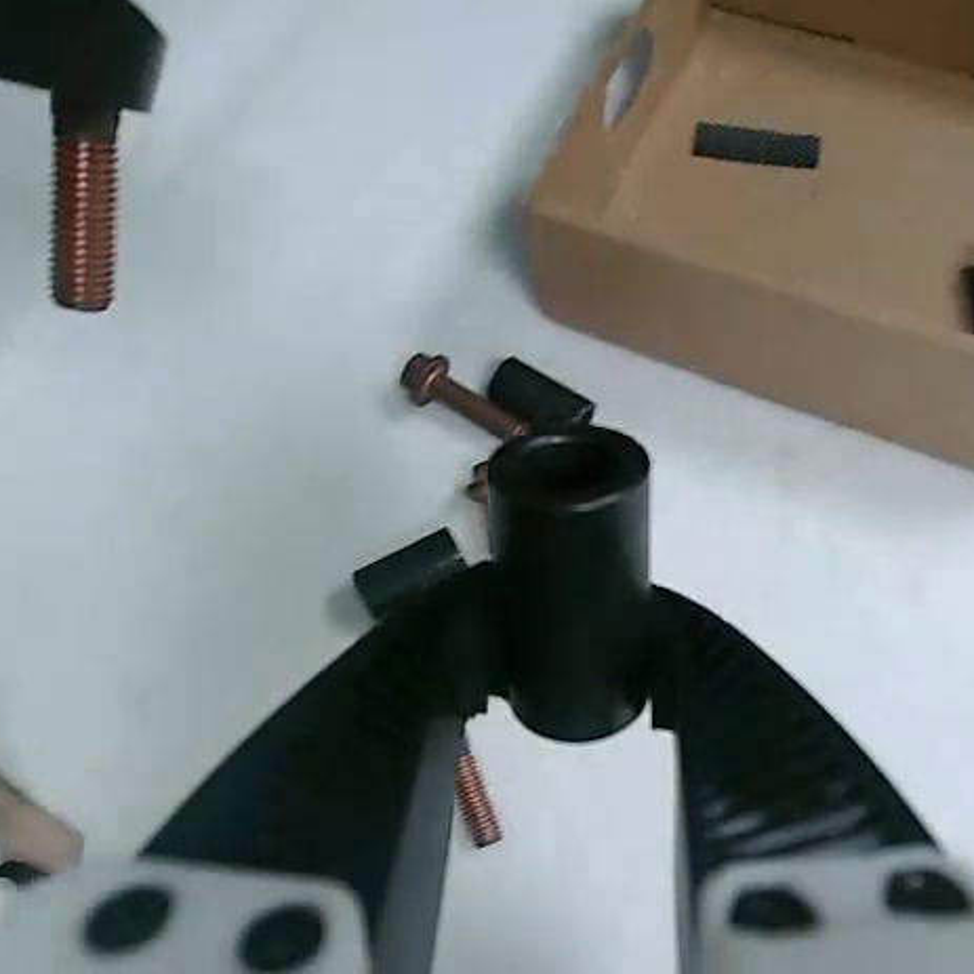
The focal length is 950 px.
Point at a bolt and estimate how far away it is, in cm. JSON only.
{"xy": [80, 127], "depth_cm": 14.1}
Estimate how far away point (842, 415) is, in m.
0.327
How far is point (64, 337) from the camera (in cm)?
35.3
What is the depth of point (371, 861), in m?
0.082
